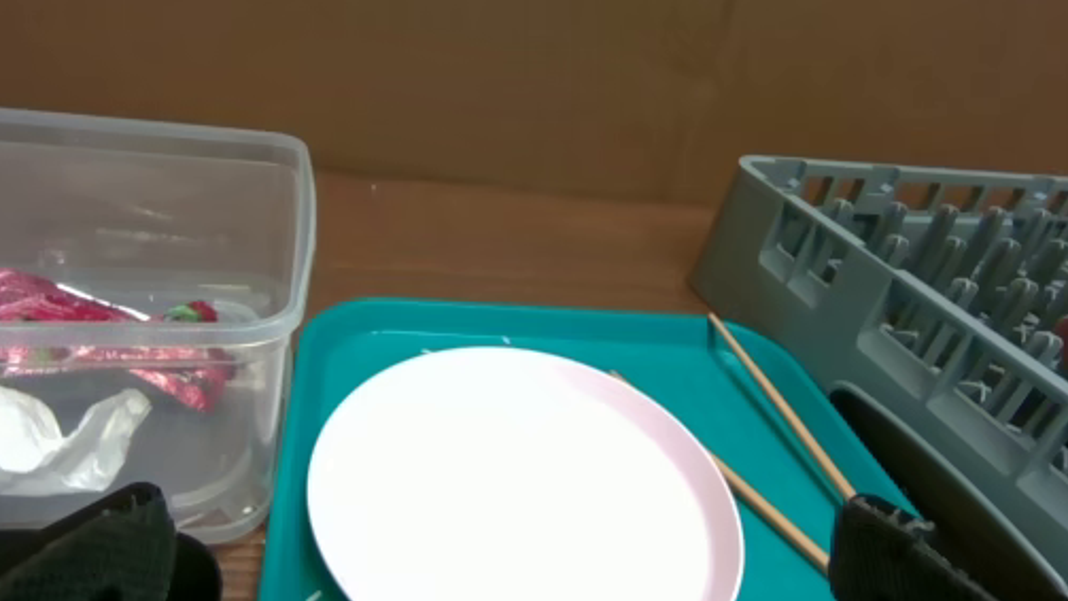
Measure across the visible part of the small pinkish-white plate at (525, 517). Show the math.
True size ≈ 18.3 cm
Opposite edges: (308, 503), (733, 503)
Size in pixels = 733 - 308 = 425 px
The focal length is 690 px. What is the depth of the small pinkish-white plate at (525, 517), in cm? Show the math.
Depth = focal length × true size / size in pixels = 690 × 18.3 / 425 = 29.7 cm
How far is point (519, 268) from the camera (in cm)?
50.7
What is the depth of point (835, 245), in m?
0.41
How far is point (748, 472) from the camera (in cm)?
35.6
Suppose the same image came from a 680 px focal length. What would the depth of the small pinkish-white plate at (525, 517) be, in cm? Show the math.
Depth = focal length × true size / size in pixels = 680 × 18.3 / 425 = 29.3 cm
